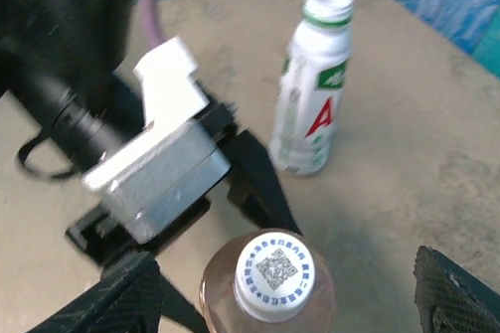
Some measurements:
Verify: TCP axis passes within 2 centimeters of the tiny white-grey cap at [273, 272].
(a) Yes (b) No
(b)

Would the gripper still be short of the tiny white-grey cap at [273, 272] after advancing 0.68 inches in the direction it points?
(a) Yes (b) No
(a)

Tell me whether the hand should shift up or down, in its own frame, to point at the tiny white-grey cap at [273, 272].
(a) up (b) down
(b)

